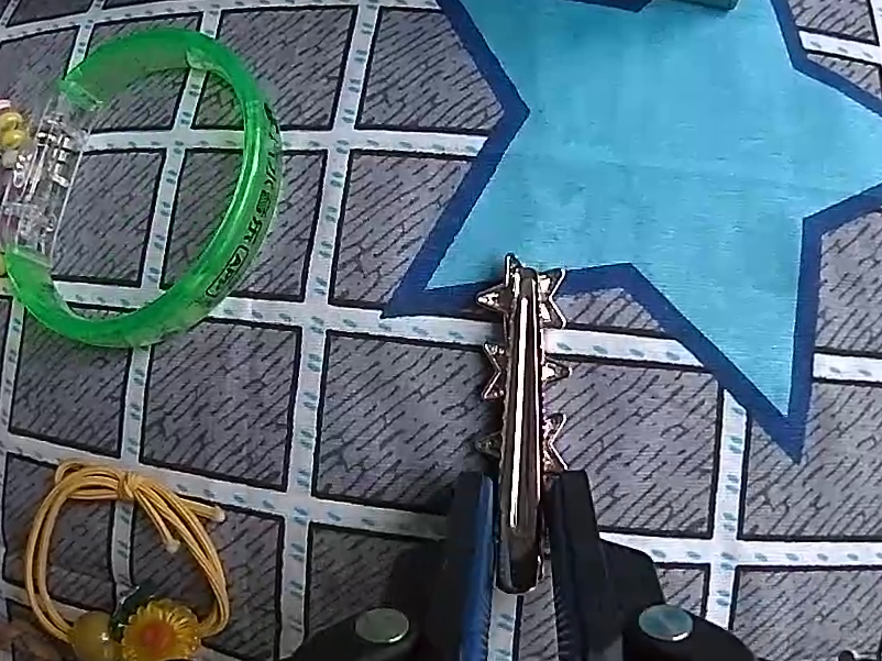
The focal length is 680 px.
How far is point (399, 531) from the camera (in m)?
0.13
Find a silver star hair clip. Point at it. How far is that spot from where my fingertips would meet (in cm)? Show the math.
Where the fingertips would meet: at (520, 511), depth ≈ 12.9 cm
Silver star hair clip: at (524, 450), depth ≈ 12.4 cm
Ahead = object depth - fingertip depth = 12.4 - 12.9 = -0.5 cm
Right of the fingertips ≈ 0.1 cm
Down from the fingertips ≈ -1.3 cm
Straight-line distance = √(ahead² + right² + down²) = √((-0.5)² + 0.1² + (-1.3)²) = 1.4 cm
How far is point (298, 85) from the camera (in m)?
0.14
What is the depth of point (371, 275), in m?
0.14
